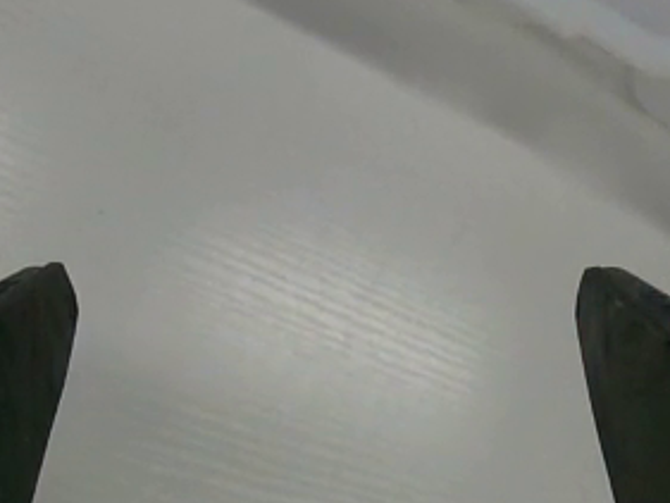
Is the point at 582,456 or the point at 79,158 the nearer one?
the point at 79,158

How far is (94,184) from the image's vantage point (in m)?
0.328

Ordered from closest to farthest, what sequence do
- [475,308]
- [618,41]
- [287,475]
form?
[618,41] → [287,475] → [475,308]

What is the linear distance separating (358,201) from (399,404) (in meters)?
0.083

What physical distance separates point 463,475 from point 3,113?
230mm

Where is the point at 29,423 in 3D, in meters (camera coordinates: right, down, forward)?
(-0.044, 0.024, 0.137)

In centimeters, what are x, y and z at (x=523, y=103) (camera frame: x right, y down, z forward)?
(8.2, -6.5, 40.4)

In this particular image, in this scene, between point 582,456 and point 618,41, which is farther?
point 582,456

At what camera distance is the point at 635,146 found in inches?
16.94

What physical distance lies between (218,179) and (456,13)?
0.128 metres

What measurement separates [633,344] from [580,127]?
0.310 m

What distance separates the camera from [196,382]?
345mm

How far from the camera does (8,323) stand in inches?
5.05

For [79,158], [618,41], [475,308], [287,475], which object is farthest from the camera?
[475,308]

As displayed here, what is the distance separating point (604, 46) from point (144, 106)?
0.528 feet

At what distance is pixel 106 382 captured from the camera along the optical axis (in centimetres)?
33.1

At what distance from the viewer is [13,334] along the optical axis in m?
0.130

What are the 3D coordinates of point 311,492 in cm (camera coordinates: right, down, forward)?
(-0.9, 9.1, 36.4)

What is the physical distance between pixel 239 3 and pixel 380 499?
201 millimetres

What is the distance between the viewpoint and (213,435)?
348 millimetres

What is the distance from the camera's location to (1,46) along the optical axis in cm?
31.3

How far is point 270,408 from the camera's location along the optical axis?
357 millimetres
